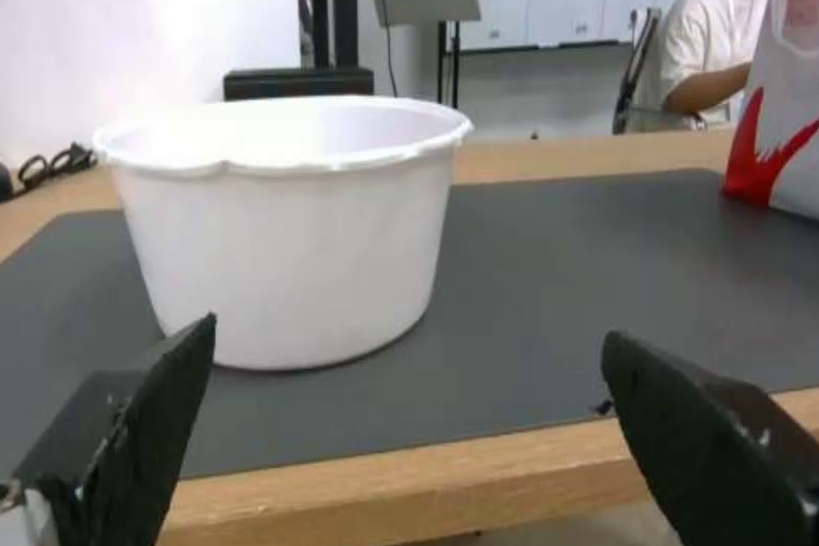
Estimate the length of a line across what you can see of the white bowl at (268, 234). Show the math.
Real size ≈ 17.7 cm
Edges: (133, 243), (442, 224)
Apparent size = sqrt((442 - 133)^2 + (243 - 224)^2) = 310 px
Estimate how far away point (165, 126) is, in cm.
37.5
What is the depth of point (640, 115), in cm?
211.7
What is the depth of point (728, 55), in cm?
197.5
